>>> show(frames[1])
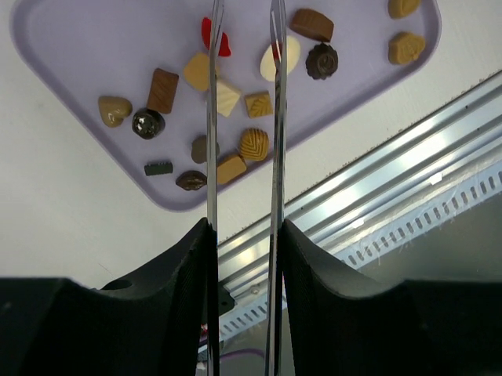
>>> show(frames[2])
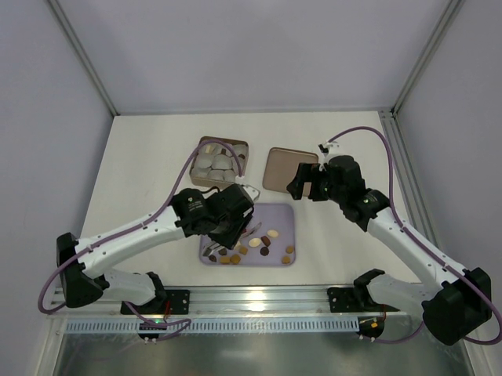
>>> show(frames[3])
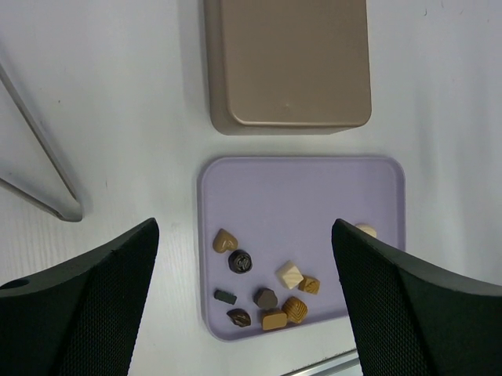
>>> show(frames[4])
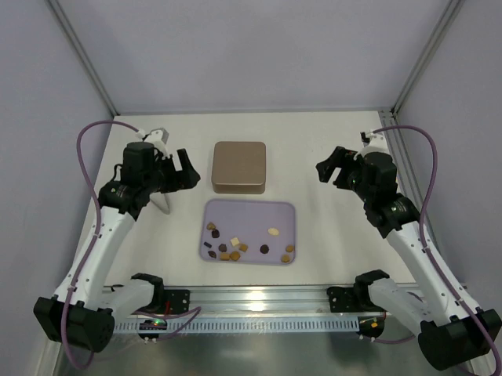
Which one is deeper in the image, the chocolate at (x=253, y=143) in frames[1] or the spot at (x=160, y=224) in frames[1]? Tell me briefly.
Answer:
The spot at (x=160, y=224) in frames[1] is farther.
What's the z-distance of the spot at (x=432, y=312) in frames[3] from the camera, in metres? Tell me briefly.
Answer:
About 0.069m.
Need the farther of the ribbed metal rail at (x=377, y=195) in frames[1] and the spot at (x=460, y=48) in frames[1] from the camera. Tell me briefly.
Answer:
The ribbed metal rail at (x=377, y=195) in frames[1] is further away.
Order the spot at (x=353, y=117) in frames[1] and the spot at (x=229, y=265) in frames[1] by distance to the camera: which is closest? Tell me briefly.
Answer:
The closer one is the spot at (x=353, y=117) in frames[1].
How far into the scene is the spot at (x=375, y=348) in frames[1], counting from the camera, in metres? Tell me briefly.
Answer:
About 0.044m from the camera.
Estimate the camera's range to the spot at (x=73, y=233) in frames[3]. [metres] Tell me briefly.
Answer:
Depth: 0.313m.
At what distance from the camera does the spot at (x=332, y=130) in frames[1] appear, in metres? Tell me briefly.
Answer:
That's 0.303m.
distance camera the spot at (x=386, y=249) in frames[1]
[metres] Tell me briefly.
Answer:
The camera is 0.370m from the spot at (x=386, y=249) in frames[1].
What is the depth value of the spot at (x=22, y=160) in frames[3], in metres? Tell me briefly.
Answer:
0.297m or so.
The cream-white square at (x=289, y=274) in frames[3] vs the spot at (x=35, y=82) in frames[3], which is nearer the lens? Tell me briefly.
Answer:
The spot at (x=35, y=82) in frames[3], it seems.
